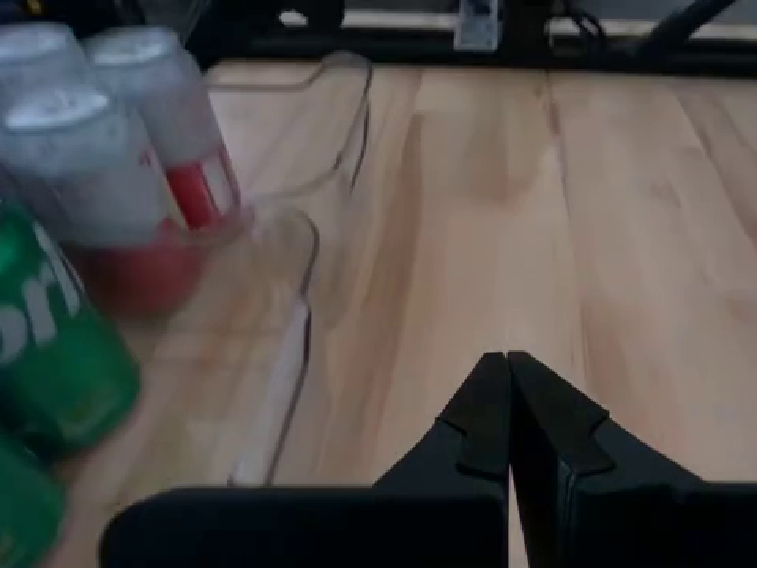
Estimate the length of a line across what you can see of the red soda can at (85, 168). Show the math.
True size: about 13.3 cm
Opposite edges: (42, 89), (164, 312)
Size in the image = sqrt((164 - 42)^2 + (312 - 89)^2) = 254 px
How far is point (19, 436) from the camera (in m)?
0.220
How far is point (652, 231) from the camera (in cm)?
38.5
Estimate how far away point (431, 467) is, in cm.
6.1
